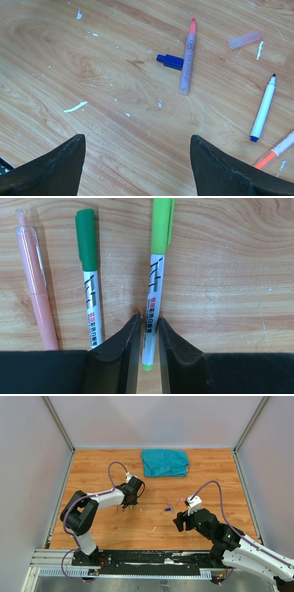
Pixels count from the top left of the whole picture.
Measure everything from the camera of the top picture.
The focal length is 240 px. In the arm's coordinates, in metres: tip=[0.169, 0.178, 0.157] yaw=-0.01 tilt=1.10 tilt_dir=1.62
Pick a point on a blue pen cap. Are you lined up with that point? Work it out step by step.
Blue pen cap: at (170, 60)
Going straight down, the gripper lands at: (147, 151)
Gap right in the picture ≈ 0.031 m
Gap up in the picture ≈ 0.111 m
Picture right, in the arm's axes = (cos(yaw), sin(yaw)) = (cos(-0.01), sin(-0.01)) = (1.000, -0.010)
Picture up, in the arm's axes = (-sin(yaw), cos(yaw)) = (0.010, 1.000)
Move = gap right × picture right + gap up × picture up = 0.031 × (1.000, -0.010) + 0.111 × (0.010, 1.000) = (0.032, 0.111) m
New position = tip + move = (0.169, 0.178) + (0.032, 0.111) = (0.201, 0.289) m
Length of the move = √(0.032² + 0.111²) = 0.116 m
Lined up (within 0.02 m)? 0.116 ≥ 0.02, so no
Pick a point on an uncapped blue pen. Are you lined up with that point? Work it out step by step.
Uncapped blue pen: at (263, 109)
Going straight down, the gripper lands at: (147, 151)
Gap right in the picture ≈ 0.138 m
Gap up in the picture ≈ 0.046 m
Picture right, in the arm's axes = (cos(yaw), sin(yaw)) = (cos(-0.01), sin(-0.01)) = (1.000, -0.010)
Picture up, in the arm's axes = (-sin(yaw), cos(yaw)) = (0.010, 1.000)
Move = gap right × picture right + gap up × picture up = 0.138 × (1.000, -0.010) + 0.046 × (0.010, 1.000) = (0.138, 0.045) m
New position = tip + move = (0.169, 0.178) + (0.138, 0.045) = (0.307, 0.223) m
Length of the move = √(0.138² + 0.045²) = 0.145 m
Lined up (within 0.02 m)? 0.145 ≥ 0.02, so no
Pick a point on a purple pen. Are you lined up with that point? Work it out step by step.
Purple pen: at (187, 57)
Going straight down, the gripper lands at: (147, 151)
Gap right in the picture ≈ 0.052 m
Gap up in the picture ≈ 0.117 m
Picture right, in the arm's axes = (cos(yaw), sin(yaw)) = (cos(-0.01), sin(-0.01)) = (1.000, -0.010)
Picture up, in the arm's axes = (-sin(yaw), cos(yaw)) = (0.010, 1.000)
Move = gap right × picture right + gap up × picture up = 0.052 × (1.000, -0.010) + 0.117 × (0.010, 1.000) = (0.053, 0.116) m
New position = tip + move = (0.169, 0.178) + (0.053, 0.116) = (0.222, 0.294) m
Length of the move = √(0.053² + 0.116²) = 0.128 m
Lined up (within 0.02 m)? 0.128 ≥ 0.02, so no
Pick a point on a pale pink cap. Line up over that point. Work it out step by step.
Pale pink cap: at (244, 39)
Going straight down, the gripper lands at: (147, 151)
Gap right in the picture ≈ 0.124 m
Gap up in the picture ≈ 0.136 m
Picture right, in the arm's axes = (cos(yaw), sin(yaw)) = (cos(-0.01), sin(-0.01)) = (1.000, -0.010)
Picture up, in the arm's axes = (-sin(yaw), cos(yaw)) = (0.010, 1.000)
Move = gap right × picture right + gap up × picture up = 0.124 × (1.000, -0.010) + 0.136 × (0.010, 1.000) = (0.125, 0.135) m
New position = tip + move = (0.169, 0.178) + (0.125, 0.135) = (0.294, 0.313) m
Length of the move = √(0.125² + 0.135²) = 0.184 m
Lined up to begin with (within 0.02 m)? 0.184 ≥ 0.02, so no
